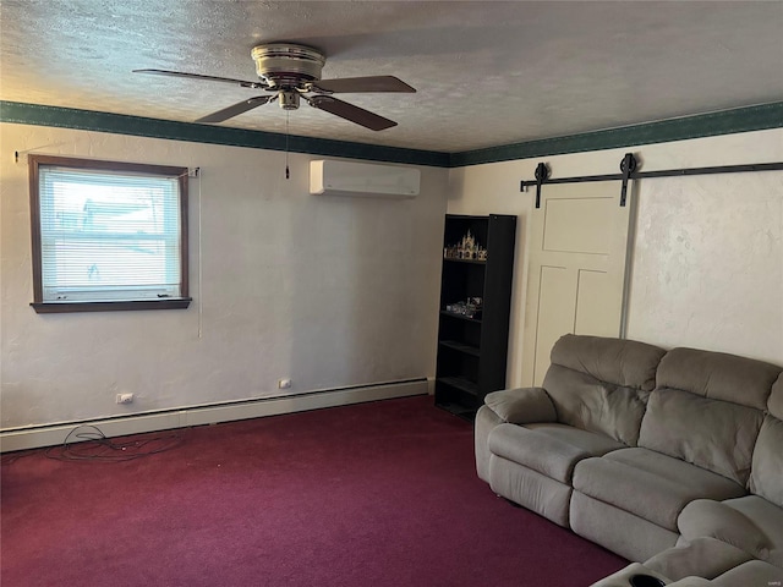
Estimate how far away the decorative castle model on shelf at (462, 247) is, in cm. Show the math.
Edge pixels: (443, 250), (486, 250)
Physical size ≈ 39.5 cm
Apparent size = 486 - 443 = 43 px
Focal length ≈ 590 px
Depth = focal length · physical size / apparent size = 590 · 39.5 / 43 = 542.0 cm
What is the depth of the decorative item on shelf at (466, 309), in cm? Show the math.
Edge pixels: (445, 306), (482, 308)
Physical size ≈ 32.8 cm
Apparent size = √((482 - 445)² + (308 - 306)²) = 37 px
Depth = focal length · physical size / apparent size = 590 · 32.8 / 37 = 523.0 cm
